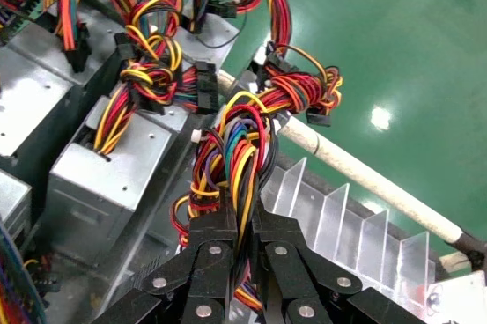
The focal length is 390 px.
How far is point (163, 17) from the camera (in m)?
0.270
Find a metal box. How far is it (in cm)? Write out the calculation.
Location: (96, 185)
Edges: (56, 162), (137, 203)
Size in the image = sqrt((137 - 56)^2 + (203 - 162)^2) = 91 px
Physical size: about 5.9 cm
Depth = focal length * physical size / size in the image = 390 * 5.9 / 91 = 25.3 cm
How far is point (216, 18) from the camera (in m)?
0.370
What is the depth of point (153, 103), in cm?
25.0
